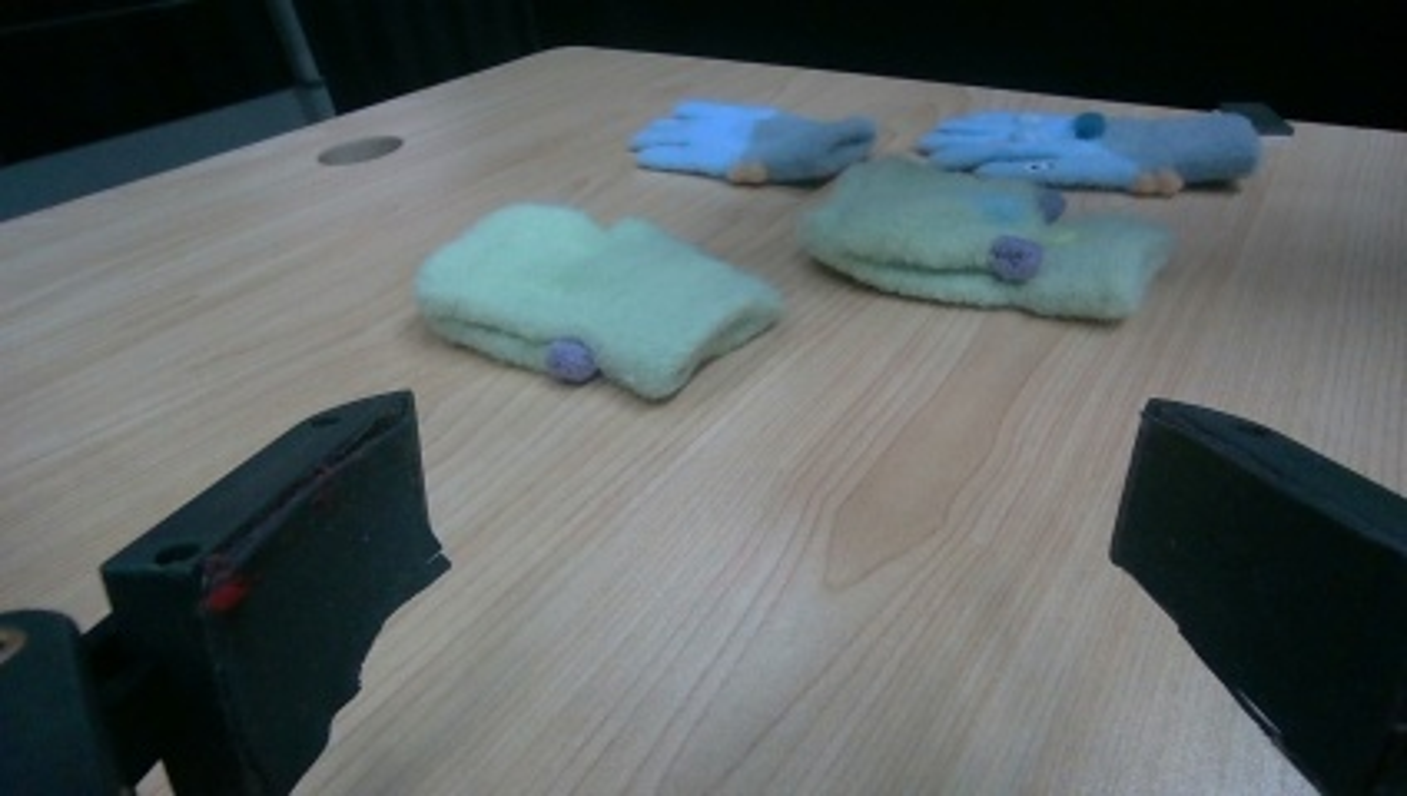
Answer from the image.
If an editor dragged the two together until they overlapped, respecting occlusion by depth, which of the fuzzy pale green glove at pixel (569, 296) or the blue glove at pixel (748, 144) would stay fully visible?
the fuzzy pale green glove
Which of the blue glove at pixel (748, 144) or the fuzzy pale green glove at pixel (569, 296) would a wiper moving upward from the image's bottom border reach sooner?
the fuzzy pale green glove
